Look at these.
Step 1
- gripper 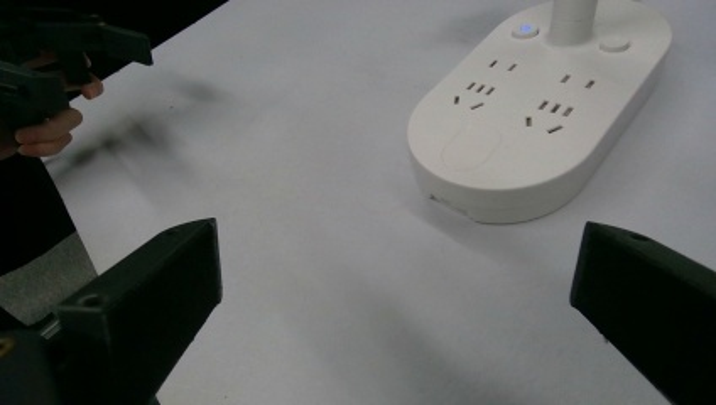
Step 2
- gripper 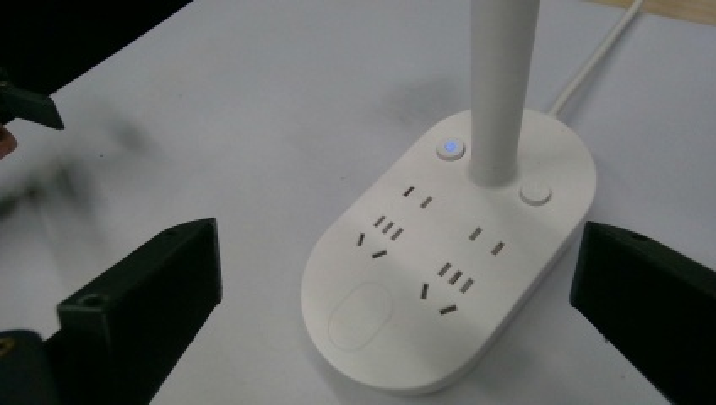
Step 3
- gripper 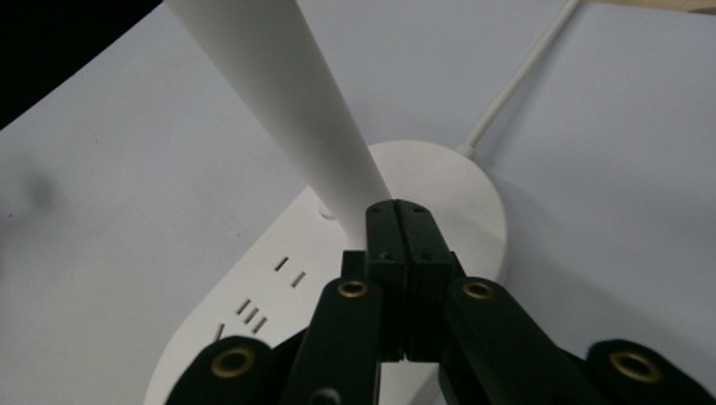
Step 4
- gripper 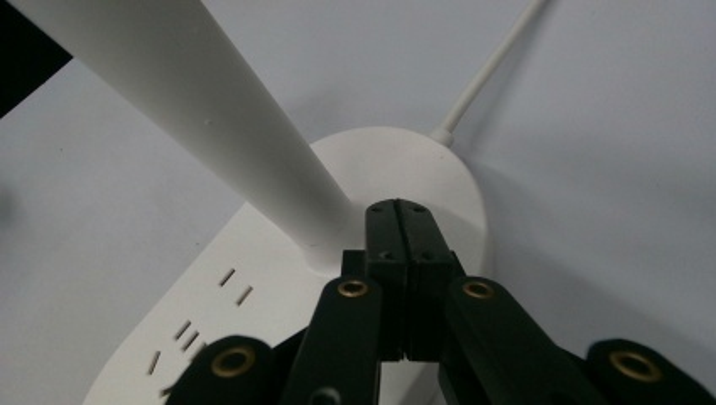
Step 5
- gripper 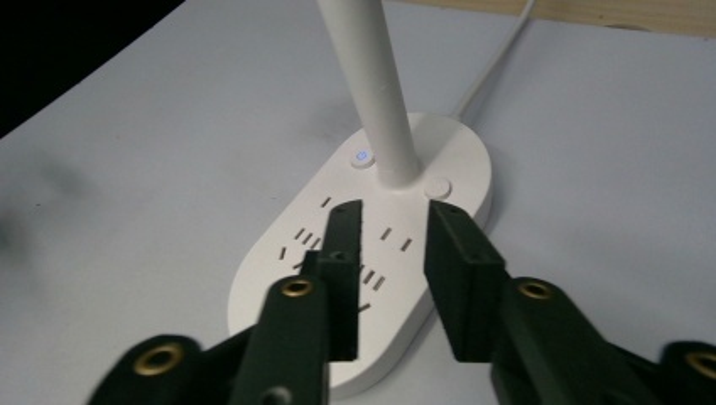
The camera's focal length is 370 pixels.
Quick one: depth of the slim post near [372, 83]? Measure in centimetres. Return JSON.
{"result_cm": 14.9}
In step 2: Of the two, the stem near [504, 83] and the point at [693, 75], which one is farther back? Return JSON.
{"result": "point at [693, 75]"}
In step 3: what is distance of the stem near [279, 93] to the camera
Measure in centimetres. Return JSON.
{"result_cm": 8.2}
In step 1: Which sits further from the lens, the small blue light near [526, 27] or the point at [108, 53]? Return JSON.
{"result": "point at [108, 53]"}
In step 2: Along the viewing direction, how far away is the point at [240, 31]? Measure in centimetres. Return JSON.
{"result_cm": 41.5}
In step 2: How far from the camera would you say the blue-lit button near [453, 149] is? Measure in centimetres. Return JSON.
{"result_cm": 20.9}
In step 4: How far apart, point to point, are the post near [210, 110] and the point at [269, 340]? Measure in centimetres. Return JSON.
{"result_cm": 7.9}
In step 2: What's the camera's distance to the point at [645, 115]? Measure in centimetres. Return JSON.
{"result_cm": 22.6}
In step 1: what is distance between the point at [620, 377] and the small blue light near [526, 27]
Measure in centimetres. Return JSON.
{"result_cm": 20.3}
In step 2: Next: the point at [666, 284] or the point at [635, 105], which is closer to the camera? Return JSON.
{"result": "point at [666, 284]"}
